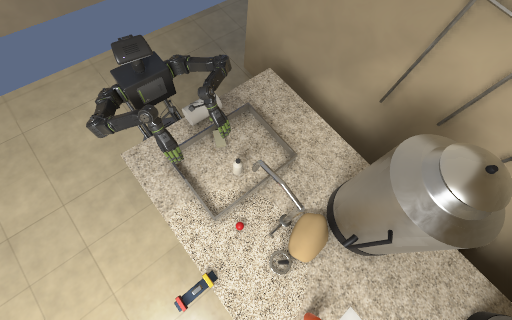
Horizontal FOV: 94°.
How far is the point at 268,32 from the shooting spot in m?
2.24

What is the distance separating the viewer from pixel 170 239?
209.1 centimetres

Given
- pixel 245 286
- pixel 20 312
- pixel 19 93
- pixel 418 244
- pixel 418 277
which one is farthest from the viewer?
pixel 19 93

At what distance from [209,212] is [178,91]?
1.89 metres

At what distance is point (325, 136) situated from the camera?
1604 millimetres

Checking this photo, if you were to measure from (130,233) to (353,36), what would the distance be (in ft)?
7.58

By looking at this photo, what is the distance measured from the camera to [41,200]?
83.22 inches

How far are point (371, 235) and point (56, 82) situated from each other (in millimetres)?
3291

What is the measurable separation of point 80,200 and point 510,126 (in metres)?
3.04

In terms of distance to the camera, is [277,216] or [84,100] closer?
[277,216]

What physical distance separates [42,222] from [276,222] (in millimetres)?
2056

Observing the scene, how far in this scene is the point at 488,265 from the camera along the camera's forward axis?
1.81 m

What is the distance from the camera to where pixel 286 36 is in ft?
6.86

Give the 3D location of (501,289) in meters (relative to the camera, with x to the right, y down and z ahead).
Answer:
(1.871, 0.987, 1.838)

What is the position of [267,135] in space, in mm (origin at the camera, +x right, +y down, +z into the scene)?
(75, -159, 1563)

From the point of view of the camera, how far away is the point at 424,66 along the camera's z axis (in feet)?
4.51

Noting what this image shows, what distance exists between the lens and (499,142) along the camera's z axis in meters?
1.30

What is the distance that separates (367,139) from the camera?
2036 mm

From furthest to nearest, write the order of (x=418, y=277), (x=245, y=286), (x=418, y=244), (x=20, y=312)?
1. (x=20, y=312)
2. (x=418, y=277)
3. (x=245, y=286)
4. (x=418, y=244)

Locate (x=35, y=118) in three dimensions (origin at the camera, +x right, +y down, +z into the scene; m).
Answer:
(-2.207, -0.415, 2.415)

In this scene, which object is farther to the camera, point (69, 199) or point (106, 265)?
point (69, 199)

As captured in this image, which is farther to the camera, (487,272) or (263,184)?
(487,272)

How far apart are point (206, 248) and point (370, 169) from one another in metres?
0.89
